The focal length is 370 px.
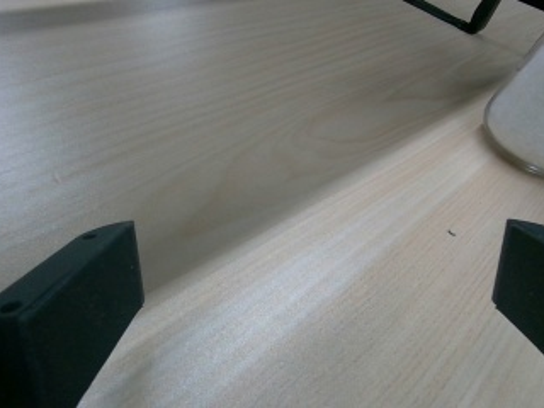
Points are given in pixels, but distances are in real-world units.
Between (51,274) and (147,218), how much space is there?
91 millimetres

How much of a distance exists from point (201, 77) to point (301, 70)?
74 mm

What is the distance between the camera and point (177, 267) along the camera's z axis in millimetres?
142

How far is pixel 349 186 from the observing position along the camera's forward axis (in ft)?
0.624

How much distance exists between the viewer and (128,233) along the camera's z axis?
87mm

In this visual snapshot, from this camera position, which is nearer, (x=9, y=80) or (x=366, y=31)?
(x=9, y=80)

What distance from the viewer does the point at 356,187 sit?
190 mm

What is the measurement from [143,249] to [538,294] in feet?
0.416

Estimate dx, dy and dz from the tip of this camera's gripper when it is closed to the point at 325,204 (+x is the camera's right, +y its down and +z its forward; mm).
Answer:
(12, -7, 65)

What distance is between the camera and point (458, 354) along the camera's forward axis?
0.445 ft

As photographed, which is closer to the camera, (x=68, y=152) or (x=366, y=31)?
(x=68, y=152)

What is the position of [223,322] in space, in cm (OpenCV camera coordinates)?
(-1.7, 4.2, 13.1)

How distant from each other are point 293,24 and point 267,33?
3.5 centimetres

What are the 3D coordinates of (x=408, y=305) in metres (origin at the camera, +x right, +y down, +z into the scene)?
(0.055, 0.041, 0.147)

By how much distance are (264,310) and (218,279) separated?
0.069 ft

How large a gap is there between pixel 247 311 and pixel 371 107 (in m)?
0.171

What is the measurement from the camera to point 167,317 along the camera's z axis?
0.423 feet

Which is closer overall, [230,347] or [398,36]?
[230,347]

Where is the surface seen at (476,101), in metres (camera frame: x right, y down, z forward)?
(0.160, -0.080, 0.280)

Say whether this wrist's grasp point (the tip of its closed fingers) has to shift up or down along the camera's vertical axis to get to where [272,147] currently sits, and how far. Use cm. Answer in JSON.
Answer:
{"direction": "up", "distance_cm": 3.9}

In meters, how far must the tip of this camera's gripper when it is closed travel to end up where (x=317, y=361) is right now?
0.048

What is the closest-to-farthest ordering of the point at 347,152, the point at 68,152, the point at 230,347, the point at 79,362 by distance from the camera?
the point at 79,362 → the point at 230,347 → the point at 68,152 → the point at 347,152

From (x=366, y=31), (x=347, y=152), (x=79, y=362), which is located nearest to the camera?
(x=79, y=362)

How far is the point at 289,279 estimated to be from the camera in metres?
0.146

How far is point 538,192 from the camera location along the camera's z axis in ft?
0.697

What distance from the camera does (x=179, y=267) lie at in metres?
0.143

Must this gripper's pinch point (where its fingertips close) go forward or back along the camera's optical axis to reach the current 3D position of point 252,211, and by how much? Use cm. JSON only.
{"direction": "forward", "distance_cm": 5.5}
